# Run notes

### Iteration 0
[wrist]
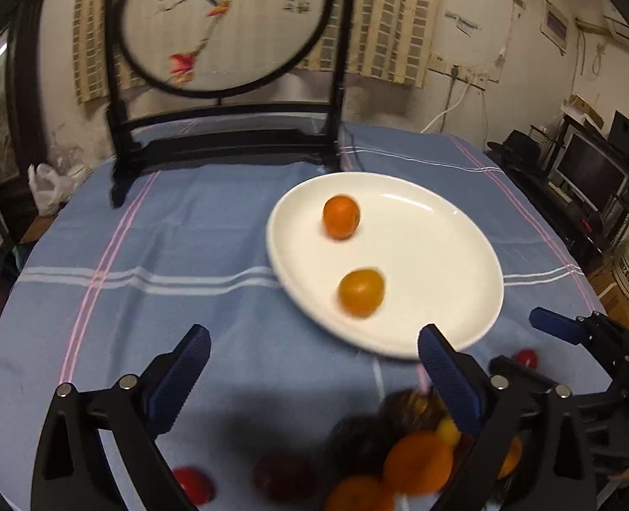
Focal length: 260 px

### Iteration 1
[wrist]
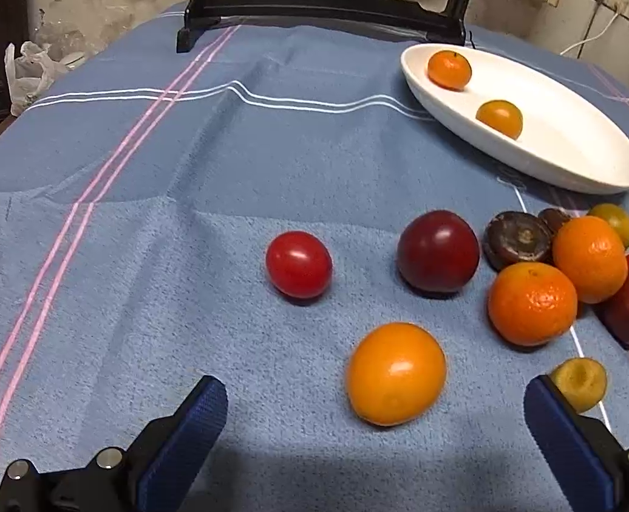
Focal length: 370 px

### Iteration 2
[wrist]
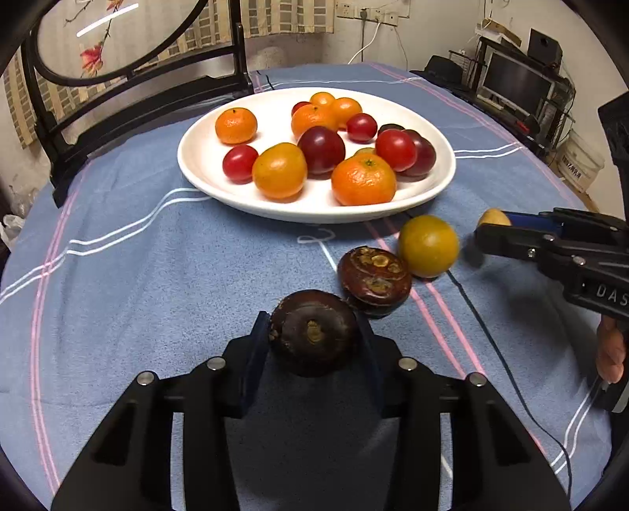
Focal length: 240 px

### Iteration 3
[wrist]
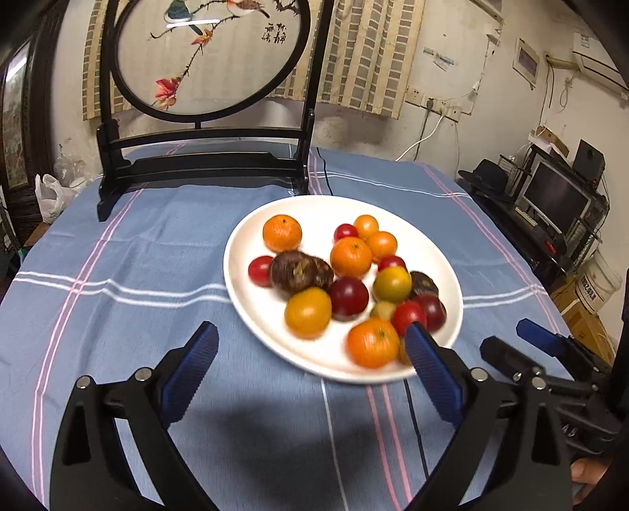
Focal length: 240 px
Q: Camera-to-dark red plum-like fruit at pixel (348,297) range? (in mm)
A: 201 mm.
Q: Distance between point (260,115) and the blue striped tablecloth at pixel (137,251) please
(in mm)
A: 885 mm.
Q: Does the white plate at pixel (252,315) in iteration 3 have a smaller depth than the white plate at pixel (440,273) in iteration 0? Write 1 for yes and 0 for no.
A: 1
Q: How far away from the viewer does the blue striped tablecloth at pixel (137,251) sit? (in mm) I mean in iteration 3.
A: 240 mm.
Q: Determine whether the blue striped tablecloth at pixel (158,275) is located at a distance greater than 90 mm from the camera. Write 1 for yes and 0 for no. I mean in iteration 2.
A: 1
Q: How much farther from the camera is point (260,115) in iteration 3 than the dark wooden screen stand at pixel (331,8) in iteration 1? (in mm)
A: 475 mm.
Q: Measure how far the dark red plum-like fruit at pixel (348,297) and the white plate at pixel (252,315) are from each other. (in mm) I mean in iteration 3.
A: 81 mm.
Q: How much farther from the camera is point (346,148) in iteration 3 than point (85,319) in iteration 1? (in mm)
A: 895 mm.
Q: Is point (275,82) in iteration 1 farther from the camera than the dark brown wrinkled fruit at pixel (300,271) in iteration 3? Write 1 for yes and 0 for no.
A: 1
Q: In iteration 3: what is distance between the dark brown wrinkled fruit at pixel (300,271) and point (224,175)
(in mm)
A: 255 mm.
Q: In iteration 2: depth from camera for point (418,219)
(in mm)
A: 133 mm.
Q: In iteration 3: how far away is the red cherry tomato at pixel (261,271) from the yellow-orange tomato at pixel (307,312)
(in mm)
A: 67 mm.
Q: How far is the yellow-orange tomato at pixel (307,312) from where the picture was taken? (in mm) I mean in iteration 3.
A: 182 mm.
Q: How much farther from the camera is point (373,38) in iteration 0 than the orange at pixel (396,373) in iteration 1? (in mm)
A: 516 mm.
